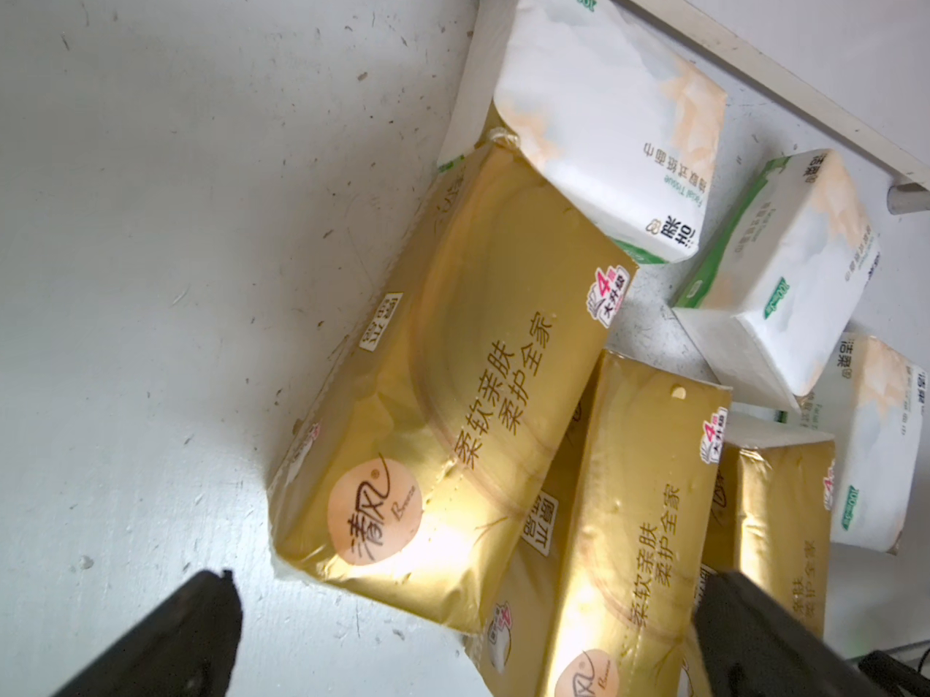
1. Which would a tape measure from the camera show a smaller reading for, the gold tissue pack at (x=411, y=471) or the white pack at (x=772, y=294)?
the gold tissue pack
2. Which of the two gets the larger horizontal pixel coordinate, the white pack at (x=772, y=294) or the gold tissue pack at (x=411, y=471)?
the white pack
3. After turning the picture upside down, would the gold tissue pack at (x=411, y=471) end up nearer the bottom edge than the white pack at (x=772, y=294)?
no
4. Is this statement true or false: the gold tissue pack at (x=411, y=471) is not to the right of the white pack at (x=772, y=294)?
true
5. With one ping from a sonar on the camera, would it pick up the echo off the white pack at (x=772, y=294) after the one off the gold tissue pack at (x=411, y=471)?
yes
